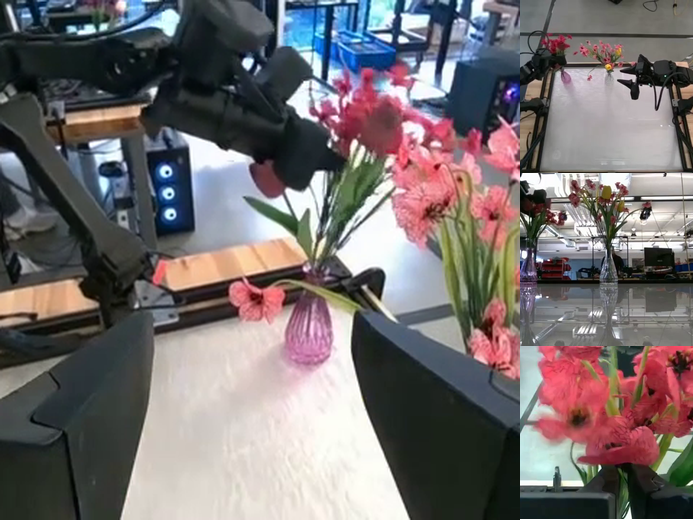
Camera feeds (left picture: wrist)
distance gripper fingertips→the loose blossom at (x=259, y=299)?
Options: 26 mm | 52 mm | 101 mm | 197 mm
197 mm
